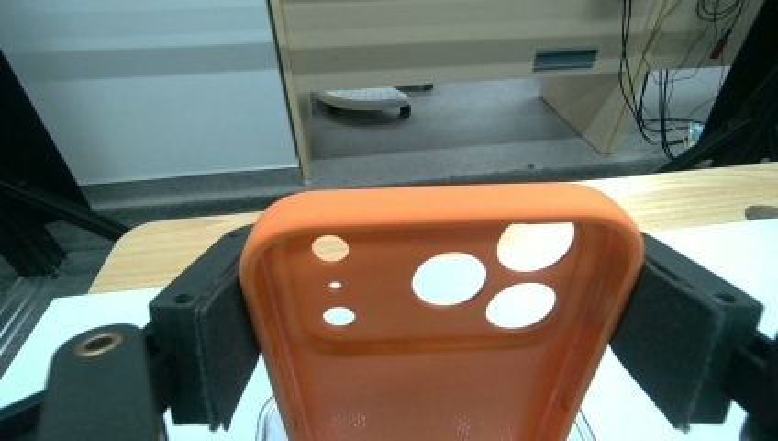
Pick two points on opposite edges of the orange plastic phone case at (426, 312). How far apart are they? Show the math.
True span ≈ 7.5 cm
Opposite edges: (250, 312), (619, 312)
Span in the image = 619 - 250 = 369 px
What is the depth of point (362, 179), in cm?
147.0
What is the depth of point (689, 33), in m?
1.316
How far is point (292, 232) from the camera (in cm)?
6.9
